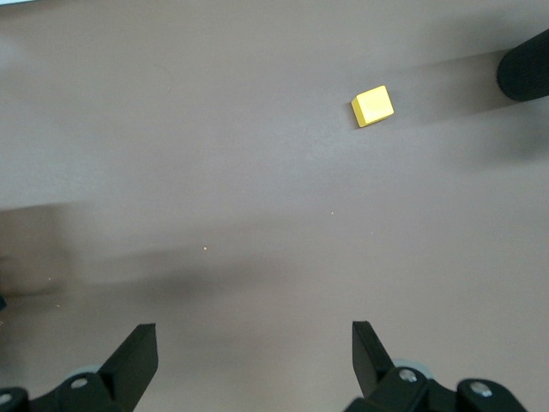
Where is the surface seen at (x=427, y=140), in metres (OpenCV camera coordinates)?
(0.272, -0.121, 0.595)

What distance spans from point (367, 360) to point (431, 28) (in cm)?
62.9

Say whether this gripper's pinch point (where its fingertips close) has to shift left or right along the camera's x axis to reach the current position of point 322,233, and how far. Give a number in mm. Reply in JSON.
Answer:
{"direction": "right", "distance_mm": 97}

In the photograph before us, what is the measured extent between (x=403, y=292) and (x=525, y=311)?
0.234 m

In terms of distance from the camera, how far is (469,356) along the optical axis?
63.4cm

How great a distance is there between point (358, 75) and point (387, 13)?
0.115 metres

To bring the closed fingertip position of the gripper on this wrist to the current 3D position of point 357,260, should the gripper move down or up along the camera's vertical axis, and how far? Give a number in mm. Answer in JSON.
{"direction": "down", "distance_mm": 40}

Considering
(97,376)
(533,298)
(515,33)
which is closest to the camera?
(97,376)

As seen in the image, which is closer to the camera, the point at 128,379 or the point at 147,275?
the point at 128,379

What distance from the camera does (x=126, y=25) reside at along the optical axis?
58.7 centimetres

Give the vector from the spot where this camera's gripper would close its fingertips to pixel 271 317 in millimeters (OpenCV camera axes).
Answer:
(1, 151, 473)

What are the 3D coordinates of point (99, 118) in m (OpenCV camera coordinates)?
(-0.326, -0.163, 0.606)

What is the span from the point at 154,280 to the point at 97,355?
7.85 inches

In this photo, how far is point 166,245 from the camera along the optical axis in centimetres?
62.7

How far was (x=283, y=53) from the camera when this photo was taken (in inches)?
23.07

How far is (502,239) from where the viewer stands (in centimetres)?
60.9

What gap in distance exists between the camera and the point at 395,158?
23.62 inches

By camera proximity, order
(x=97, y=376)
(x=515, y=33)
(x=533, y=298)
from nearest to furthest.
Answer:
(x=97, y=376), (x=515, y=33), (x=533, y=298)

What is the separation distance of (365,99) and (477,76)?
0.217m

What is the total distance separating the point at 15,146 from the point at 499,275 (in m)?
0.939

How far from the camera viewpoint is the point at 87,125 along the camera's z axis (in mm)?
607

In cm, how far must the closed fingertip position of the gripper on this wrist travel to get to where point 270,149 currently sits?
47.0

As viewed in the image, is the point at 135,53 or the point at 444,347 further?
the point at 444,347

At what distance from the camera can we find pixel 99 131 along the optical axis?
1.994ft

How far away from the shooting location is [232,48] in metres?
0.587

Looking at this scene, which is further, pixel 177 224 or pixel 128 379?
pixel 177 224

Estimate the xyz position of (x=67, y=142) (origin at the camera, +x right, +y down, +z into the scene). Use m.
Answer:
(-0.389, -0.120, 0.611)
